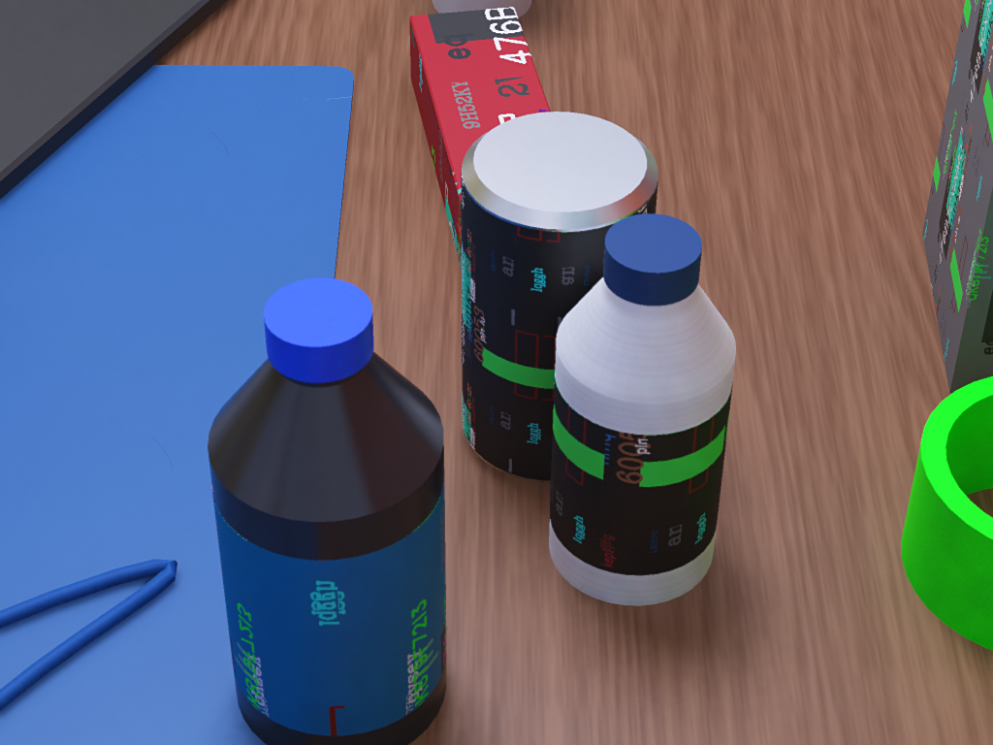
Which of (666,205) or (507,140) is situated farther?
(666,205)

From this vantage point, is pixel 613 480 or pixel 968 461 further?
pixel 968 461

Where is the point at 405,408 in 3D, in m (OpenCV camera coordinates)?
(-0.026, 0.010, 0.577)

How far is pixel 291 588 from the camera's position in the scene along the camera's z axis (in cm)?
58.3

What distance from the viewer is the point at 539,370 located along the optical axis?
69.4cm

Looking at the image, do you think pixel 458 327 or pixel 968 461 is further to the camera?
pixel 458 327

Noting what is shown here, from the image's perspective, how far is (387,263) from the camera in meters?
0.831

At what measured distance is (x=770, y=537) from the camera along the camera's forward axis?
2.344ft

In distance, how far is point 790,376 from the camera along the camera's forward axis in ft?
2.558

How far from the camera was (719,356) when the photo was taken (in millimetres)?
637

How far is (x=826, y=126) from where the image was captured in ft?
2.981

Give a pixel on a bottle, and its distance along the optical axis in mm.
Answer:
(332,531), 566 mm

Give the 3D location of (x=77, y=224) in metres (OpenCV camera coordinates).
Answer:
(-0.175, -0.062, 0.846)

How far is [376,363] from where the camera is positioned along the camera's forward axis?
1.879 ft

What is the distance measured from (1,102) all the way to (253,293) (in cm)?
16.9

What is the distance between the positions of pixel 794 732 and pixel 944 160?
0.871ft

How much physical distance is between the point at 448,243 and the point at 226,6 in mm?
218

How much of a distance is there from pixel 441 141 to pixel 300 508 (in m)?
0.313
